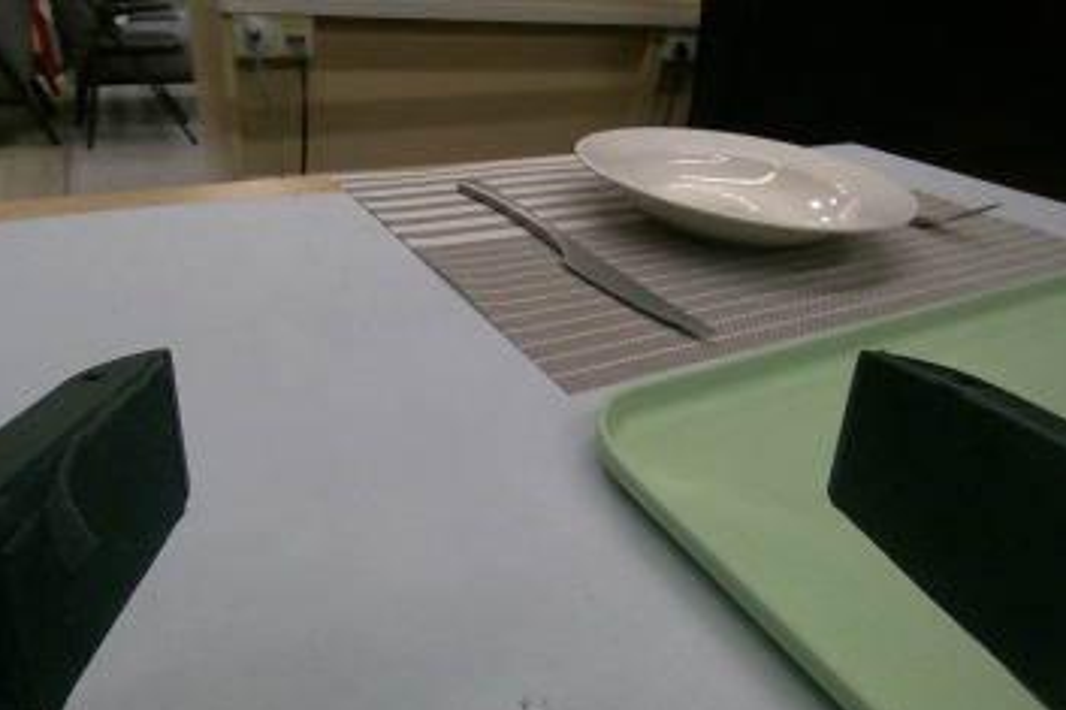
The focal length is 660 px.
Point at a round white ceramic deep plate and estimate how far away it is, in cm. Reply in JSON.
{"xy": [747, 188], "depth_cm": 48.8}
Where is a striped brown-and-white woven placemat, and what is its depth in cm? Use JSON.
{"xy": [774, 294], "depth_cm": 35.6}
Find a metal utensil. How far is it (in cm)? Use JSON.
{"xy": [581, 264], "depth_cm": 36.7}
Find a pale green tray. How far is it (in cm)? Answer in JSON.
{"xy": [720, 433], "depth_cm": 24.4}
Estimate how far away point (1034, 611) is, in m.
0.069
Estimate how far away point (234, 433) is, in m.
0.233
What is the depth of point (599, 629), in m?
0.173
